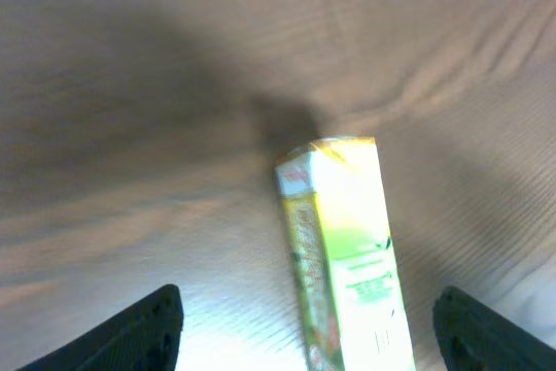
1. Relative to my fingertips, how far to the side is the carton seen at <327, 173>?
11 mm right.
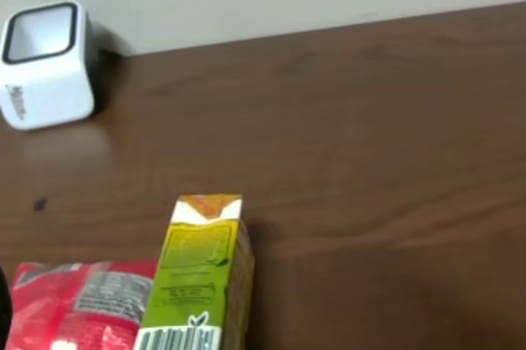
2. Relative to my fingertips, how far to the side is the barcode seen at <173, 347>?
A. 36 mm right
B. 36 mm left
B
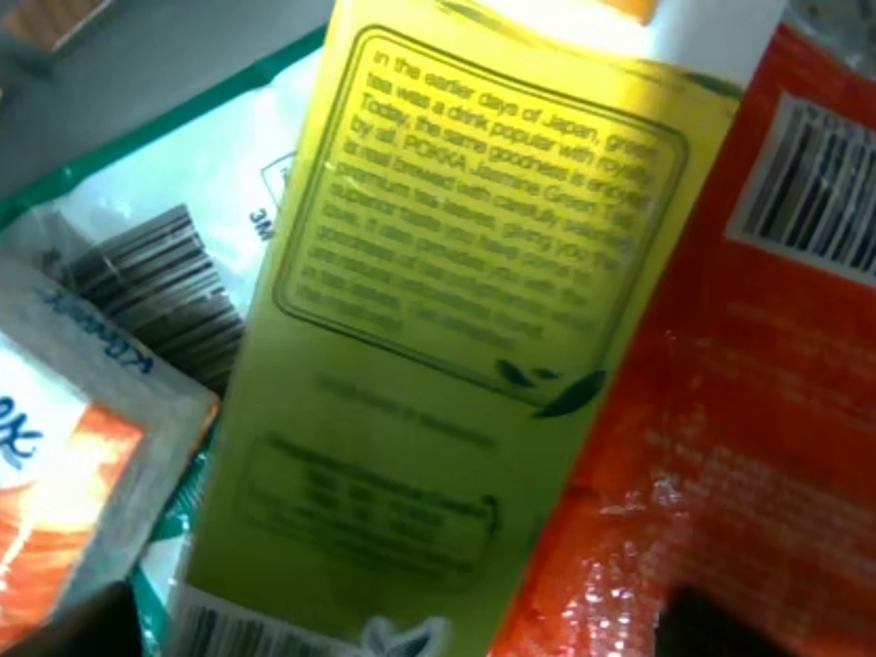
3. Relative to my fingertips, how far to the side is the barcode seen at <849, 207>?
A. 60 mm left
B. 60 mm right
B
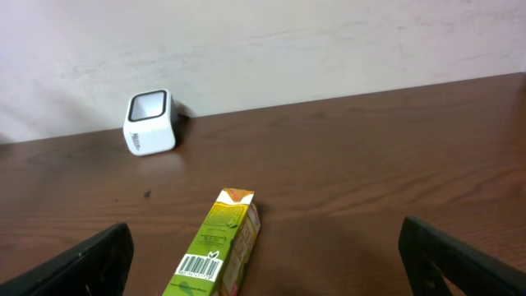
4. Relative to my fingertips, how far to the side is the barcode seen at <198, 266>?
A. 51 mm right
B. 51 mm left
B
